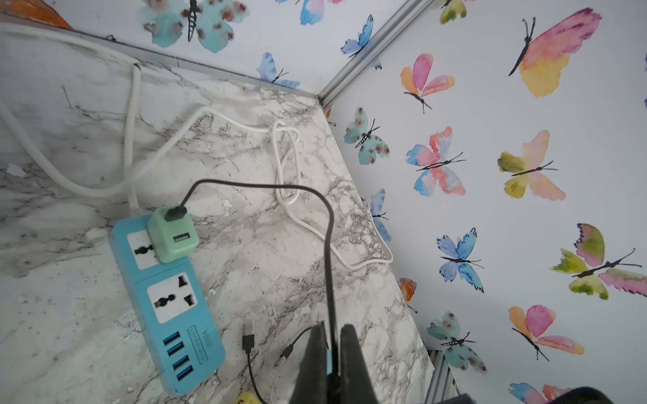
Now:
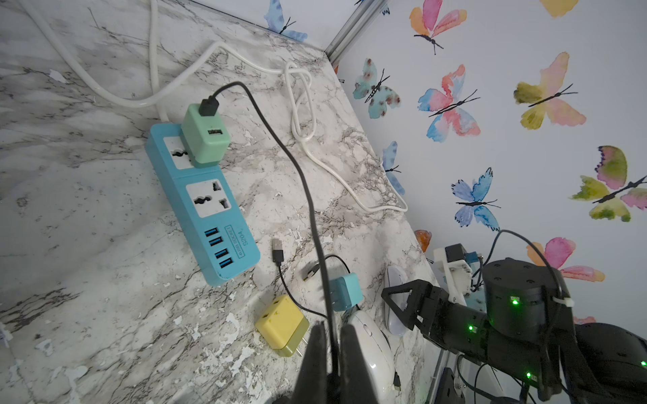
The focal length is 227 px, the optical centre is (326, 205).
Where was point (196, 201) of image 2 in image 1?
[157, 303]
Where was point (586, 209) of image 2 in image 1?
[565, 281]
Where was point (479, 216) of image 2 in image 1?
[463, 274]
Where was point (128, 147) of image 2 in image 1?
[89, 241]
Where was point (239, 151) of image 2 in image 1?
[215, 224]
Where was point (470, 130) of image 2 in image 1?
[456, 189]
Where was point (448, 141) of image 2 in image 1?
[434, 196]
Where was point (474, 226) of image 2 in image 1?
[458, 282]
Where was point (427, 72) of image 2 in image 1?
[416, 128]
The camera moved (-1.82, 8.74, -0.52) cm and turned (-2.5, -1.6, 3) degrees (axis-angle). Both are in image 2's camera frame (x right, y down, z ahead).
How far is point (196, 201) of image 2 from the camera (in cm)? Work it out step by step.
Same point in image 1: (157, 303)
Lens distortion: small, but non-square pixels can throw off triangulation
Depth ≈ 22.4 cm
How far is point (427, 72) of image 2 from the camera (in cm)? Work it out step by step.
Same point in image 1: (416, 128)
Lens distortion: small, but non-square pixels can throw off triangulation
Depth ≈ 54.3 cm
